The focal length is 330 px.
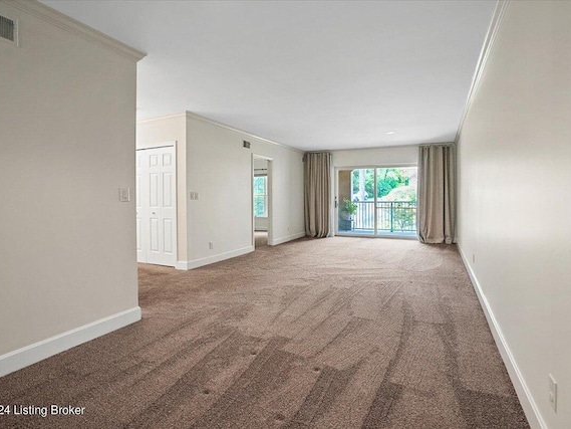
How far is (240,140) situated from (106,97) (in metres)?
3.65

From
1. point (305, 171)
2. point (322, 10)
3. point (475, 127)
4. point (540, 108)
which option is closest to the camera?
point (540, 108)

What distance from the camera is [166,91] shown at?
4.05 meters

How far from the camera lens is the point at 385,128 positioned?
6118 millimetres

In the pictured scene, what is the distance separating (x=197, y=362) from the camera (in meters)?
2.19

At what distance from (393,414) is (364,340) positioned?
33.6 inches

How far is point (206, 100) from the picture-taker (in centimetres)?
443

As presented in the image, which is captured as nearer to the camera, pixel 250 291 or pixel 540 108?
pixel 540 108

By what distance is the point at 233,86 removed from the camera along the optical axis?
3.88 meters

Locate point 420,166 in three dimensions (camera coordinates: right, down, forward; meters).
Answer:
(3.36, -1.19, 7.95)

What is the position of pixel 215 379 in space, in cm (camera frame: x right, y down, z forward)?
(-42, 99, 198)

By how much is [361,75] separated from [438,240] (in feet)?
17.9

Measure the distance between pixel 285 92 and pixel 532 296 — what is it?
3415mm

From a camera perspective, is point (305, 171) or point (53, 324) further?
point (305, 171)

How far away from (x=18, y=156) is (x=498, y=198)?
338cm

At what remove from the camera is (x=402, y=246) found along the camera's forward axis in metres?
7.13

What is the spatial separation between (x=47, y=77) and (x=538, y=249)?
319cm

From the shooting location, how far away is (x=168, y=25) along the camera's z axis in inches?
101

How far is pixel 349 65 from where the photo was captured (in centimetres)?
325

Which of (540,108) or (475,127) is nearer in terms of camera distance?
(540,108)

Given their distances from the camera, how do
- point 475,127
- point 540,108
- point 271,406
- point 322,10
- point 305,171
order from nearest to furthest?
point 540,108 < point 271,406 < point 322,10 < point 475,127 < point 305,171

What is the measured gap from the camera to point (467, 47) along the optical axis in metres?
2.85

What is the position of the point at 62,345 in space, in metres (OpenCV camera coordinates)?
(-1.63, 0.96, 2.43)
